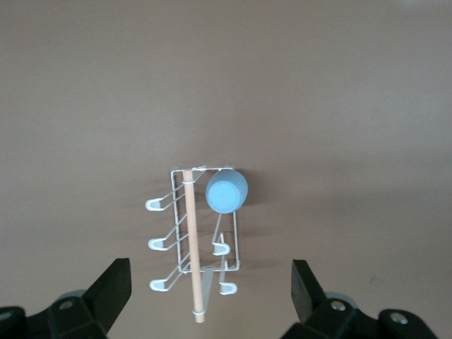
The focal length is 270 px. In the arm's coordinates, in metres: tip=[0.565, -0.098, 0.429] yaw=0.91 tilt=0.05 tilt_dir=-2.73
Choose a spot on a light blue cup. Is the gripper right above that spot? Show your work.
Light blue cup: pixel (227, 191)
Where the gripper would land: (229, 200)
Offset right in the image: about -0.003 m
Offset up in the image: about 0.015 m
Image right, in the arm's axes = (cos(yaw), sin(yaw)) = (cos(0.91), sin(0.91)) = (0.614, 0.790)
Image up, in the arm's axes = (-sin(yaw), cos(yaw)) = (-0.790, 0.614)
Move = offset right * image right + offset up * image up = -0.003 * (0.614, 0.790) + 0.015 * (-0.790, 0.614) = (-0.014, 0.007) m
Target = tip + move = (0.565, -0.098) + (-0.014, 0.007) = (0.551, -0.091) m
Distance to move = sqrt((-0.014)^2 + 0.007^2) = 0.016 m
Lined up (within 0.02 m)? 0.016 < 0.02, so yes
